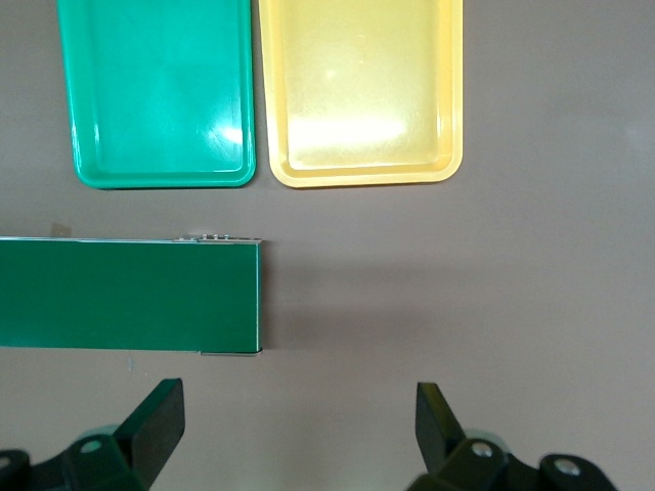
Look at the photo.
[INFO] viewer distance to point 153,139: 0.564 m
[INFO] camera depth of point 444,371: 0.611 m
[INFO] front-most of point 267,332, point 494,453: Point 494,453
